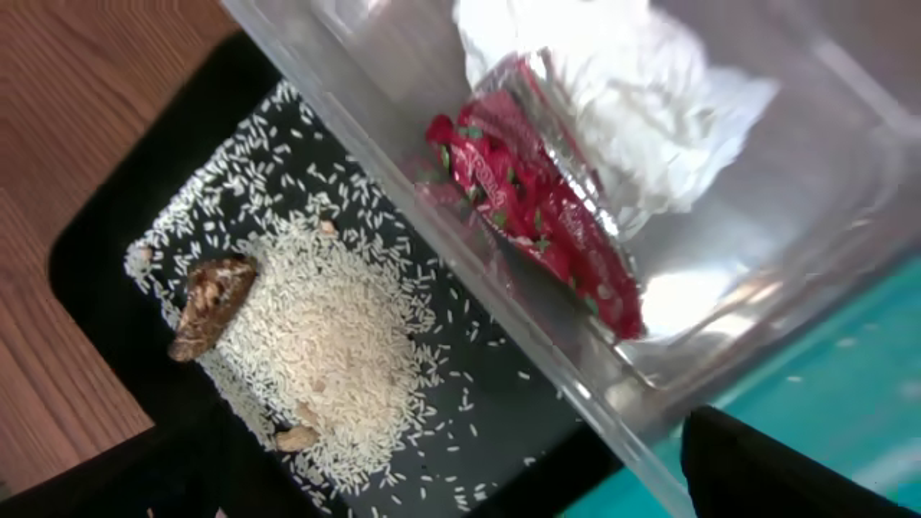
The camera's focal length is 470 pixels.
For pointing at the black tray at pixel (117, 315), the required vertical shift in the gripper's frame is down.
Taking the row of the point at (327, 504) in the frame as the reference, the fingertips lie above it.
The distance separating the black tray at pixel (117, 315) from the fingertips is 26.5 cm.
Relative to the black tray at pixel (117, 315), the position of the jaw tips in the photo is lower.
